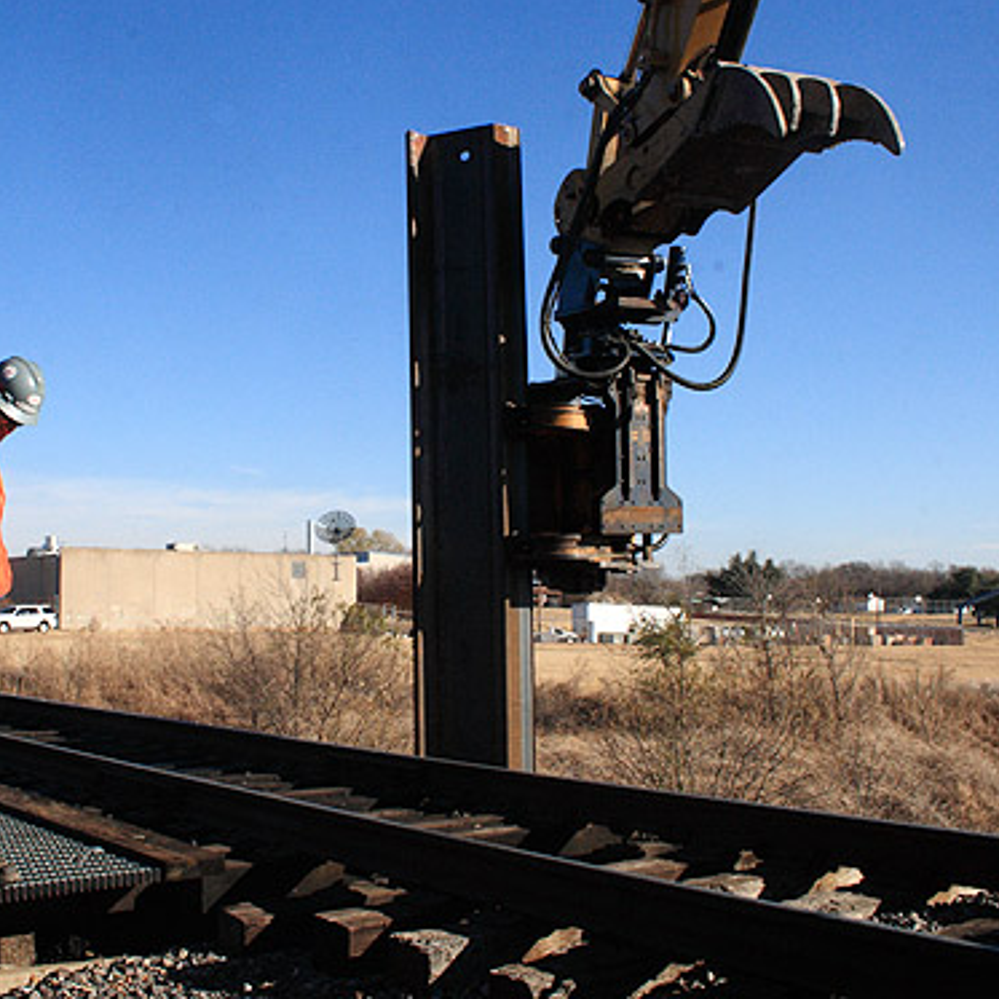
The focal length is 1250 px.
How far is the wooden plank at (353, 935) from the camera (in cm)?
426.2
